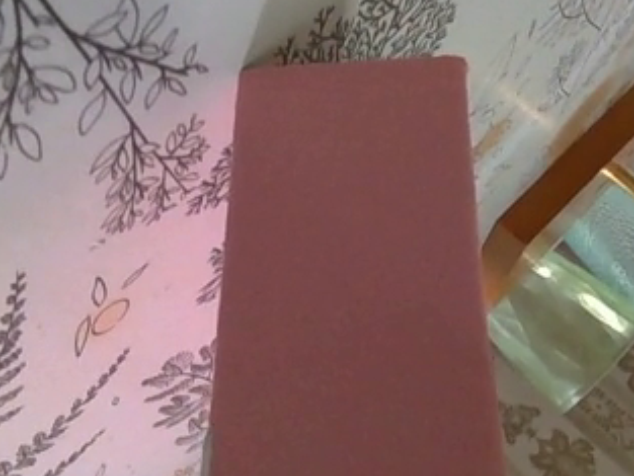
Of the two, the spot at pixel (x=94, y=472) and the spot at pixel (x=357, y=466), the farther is the spot at pixel (x=94, y=472).
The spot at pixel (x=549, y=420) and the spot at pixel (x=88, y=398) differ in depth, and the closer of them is the spot at pixel (x=88, y=398).
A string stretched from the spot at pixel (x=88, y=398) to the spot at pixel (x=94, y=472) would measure 1.6 in.
